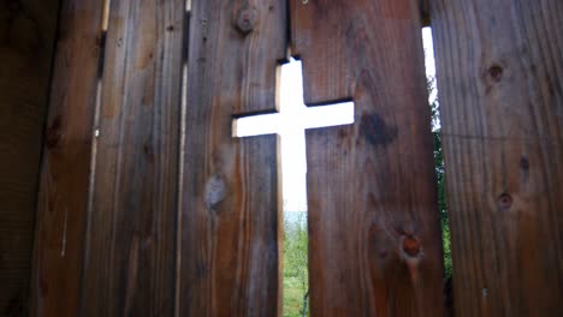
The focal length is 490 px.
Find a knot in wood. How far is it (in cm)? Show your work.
Location: (214, 192)
Endpoints: (211, 209), (218, 175)
Span in pixels = sqrt((218 - 211)^2 + (209 - 175)^2) = 35 px
Physical span: about 3.8 cm
Distance = focal length * physical span / span in pixels = 490 * 3.8 / 35 = 53.2 cm
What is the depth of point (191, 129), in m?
0.555
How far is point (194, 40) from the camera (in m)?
0.574
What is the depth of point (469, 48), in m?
0.483
